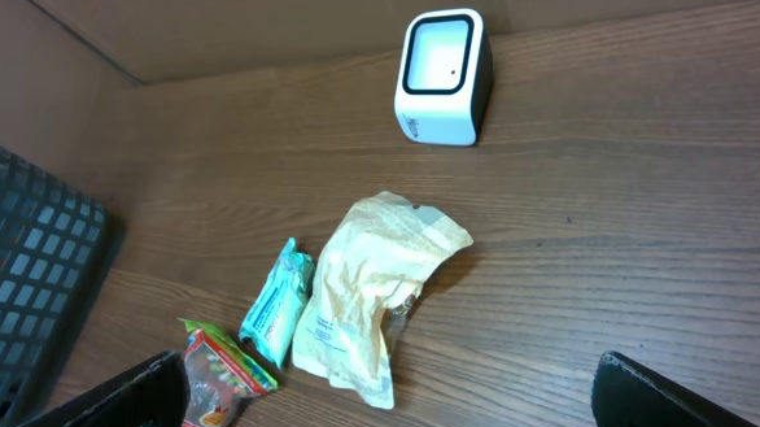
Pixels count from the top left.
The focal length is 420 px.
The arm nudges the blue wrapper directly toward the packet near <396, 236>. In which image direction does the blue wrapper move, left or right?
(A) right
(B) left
(A)

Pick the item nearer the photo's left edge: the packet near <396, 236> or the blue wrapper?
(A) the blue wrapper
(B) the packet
(A)

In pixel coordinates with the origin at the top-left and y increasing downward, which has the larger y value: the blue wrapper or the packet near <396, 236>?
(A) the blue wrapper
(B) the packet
(A)

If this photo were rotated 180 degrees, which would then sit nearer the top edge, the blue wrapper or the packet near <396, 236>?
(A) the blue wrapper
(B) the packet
(A)

